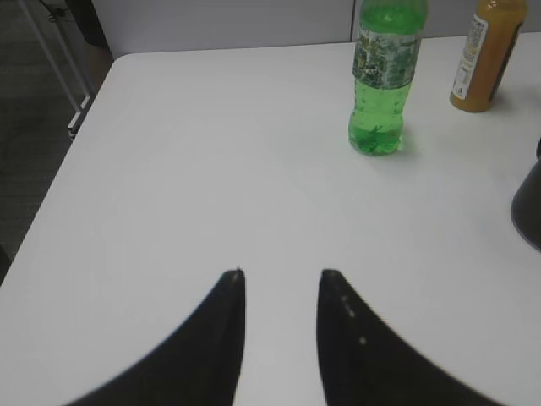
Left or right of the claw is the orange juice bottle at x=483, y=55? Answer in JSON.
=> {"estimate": "right"}
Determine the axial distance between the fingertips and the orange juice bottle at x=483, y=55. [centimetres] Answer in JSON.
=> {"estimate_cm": 38.4}
